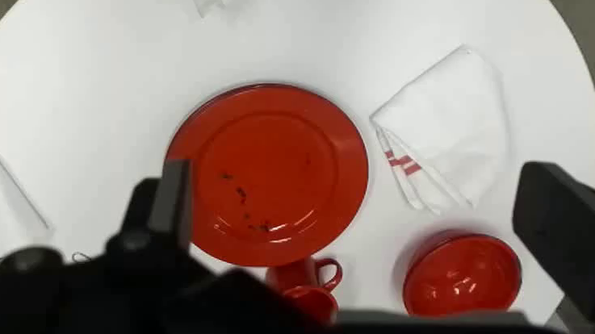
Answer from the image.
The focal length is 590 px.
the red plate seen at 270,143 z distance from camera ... 751mm
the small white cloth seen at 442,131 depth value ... 769mm
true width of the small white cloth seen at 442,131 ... 167mm
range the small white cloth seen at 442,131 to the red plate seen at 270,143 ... 226mm
